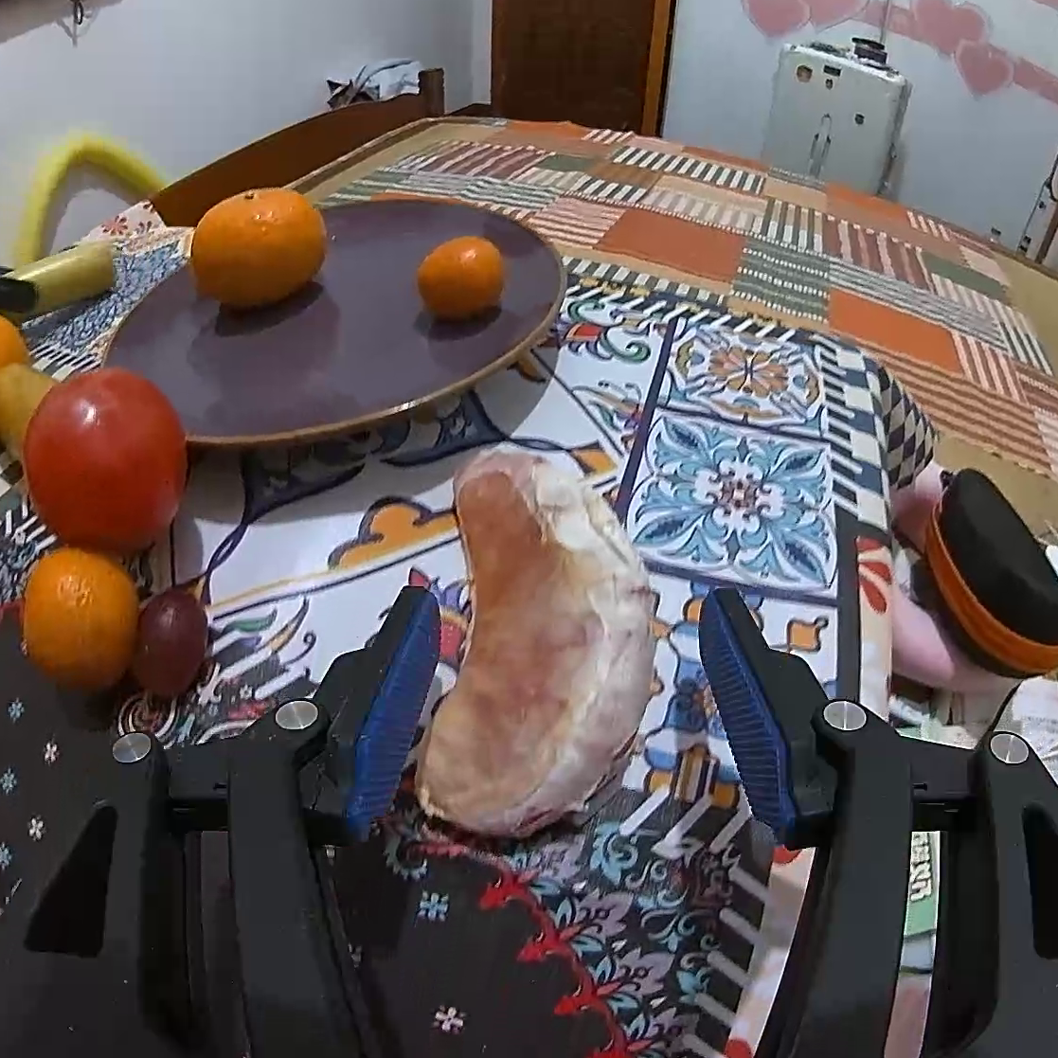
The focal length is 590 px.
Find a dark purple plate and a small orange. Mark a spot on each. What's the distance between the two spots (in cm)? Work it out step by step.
Dark purple plate: at (353, 351), depth ≈ 21.1 cm
Small orange: at (458, 278), depth ≈ 20.6 cm
Offset across the image ≈ 4.9 cm
Depth offset = 21.1 - 20.6 = 0.5 cm
Distance = √(offset across the image² + depth offset²) = √(4.9² + 0.5²) = 4.9 cm
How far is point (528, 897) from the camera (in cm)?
9.6
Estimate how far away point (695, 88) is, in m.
1.698
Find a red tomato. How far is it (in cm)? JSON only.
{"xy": [106, 450], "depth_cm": 10.6}
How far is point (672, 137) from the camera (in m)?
1.852
